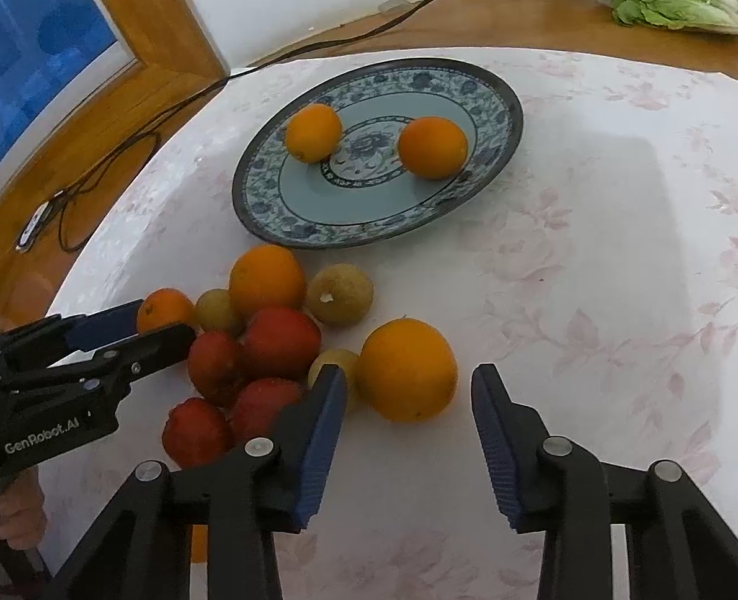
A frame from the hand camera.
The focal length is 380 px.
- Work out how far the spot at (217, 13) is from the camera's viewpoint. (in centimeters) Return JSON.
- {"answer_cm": 35.7}
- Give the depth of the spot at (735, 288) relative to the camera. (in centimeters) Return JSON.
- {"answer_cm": 10.7}
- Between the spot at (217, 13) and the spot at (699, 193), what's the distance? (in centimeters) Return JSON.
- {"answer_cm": 52.6}
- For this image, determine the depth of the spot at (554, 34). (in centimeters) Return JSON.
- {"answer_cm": 25.5}
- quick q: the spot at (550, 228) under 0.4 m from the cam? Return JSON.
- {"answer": true}
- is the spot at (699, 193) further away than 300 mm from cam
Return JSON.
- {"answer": false}
